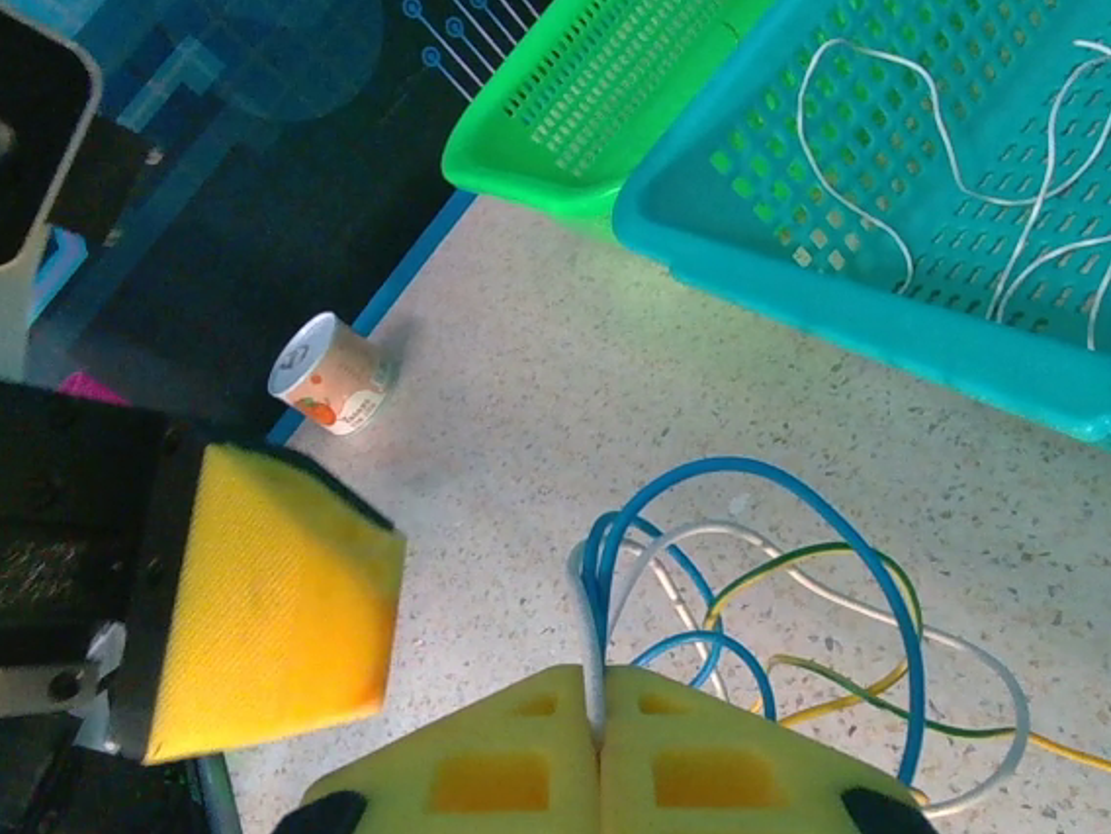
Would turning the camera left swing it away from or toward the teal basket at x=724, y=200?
away from

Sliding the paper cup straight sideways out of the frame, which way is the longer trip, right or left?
right

